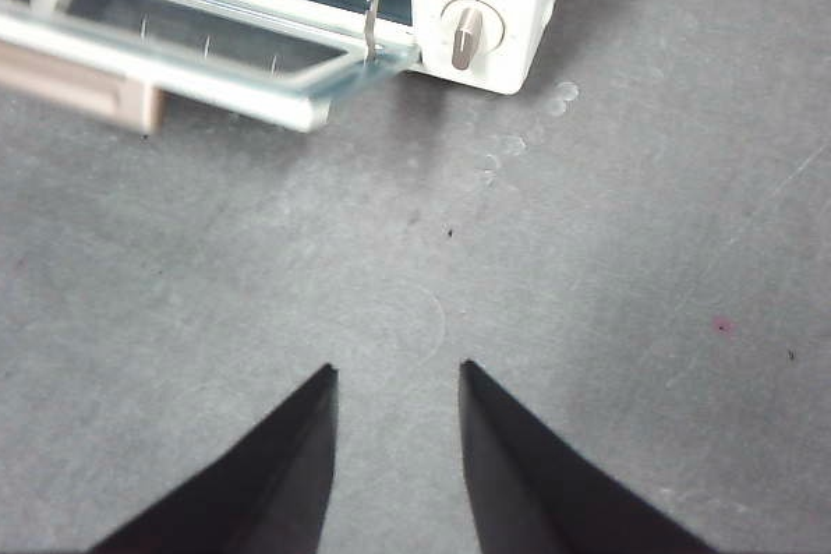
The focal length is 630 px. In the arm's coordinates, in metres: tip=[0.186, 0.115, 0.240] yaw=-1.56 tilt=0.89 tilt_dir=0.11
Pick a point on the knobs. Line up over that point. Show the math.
Knobs: pixel (470, 32)
Spot straight below the gripper: (446, 511)
Error right in the image ≈ 0.022 m
Error up in the image ≈ 0.224 m
Image right, in the arm's axes = (cos(yaw), sin(yaw)) = (cos(-1.56), sin(-1.56)) = (0.011, -1.000)
Image up, in the arm's axes = (-sin(yaw), cos(yaw)) = (1.000, 0.011)
Move = error right * image right + error up * image up = 0.022 * (0.011, -1.000) + 0.224 * (1.000, 0.011) = (0.224, -0.020) m
New position = tip + move = (0.186, 0.115) + (0.224, -0.020) = (0.410, 0.095) m
Distance to move = sqrt(0.224^2 + (-0.020)^2) = 0.225 m
Lined up before moving (within 0.02 m)? 0.225 >= 0.02, so no
